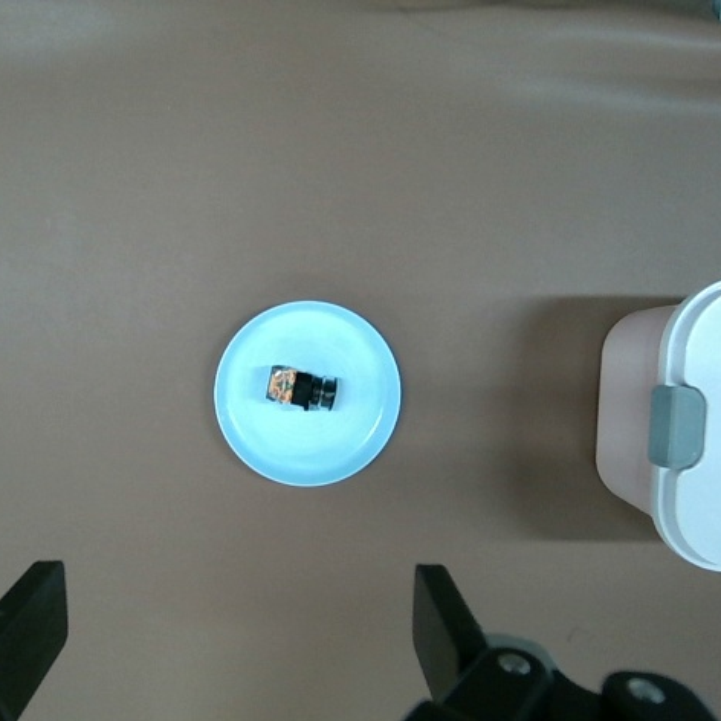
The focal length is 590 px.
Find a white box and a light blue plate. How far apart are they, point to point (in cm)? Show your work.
White box: at (715, 506), depth ≈ 46.4 cm
Light blue plate: at (258, 436), depth ≈ 60.7 cm
Offset across the image ≈ 36.8 cm
Depth offset = 60.7 - 46.4 = 14.3 cm
Straight-line distance = sqrt(offset across the image^2 + depth offset^2) = sqrt(36.8^2 + 14.3^2) = 39.5 cm
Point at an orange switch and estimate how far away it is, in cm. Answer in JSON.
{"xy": [301, 390], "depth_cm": 57.8}
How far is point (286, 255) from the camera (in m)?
0.599
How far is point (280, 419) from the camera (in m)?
0.606
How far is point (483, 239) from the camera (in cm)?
60.0
